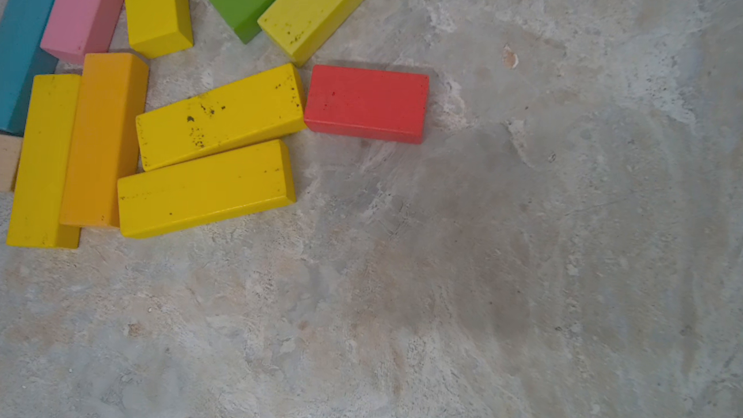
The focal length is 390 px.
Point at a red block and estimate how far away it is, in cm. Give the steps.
Location: (361, 103)
Edges: (308, 97), (425, 109)
Apparent size = sqrt((425 - 308)^2 + (109 - 97)^2) = 118 px
Actual size ≈ 6.1 cm
Distance = focal length * actual size / apparent size = 390 * 6.1 / 118 = 20.2 cm
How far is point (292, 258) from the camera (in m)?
0.204
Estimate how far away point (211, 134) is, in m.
0.203
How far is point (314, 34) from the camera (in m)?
0.209
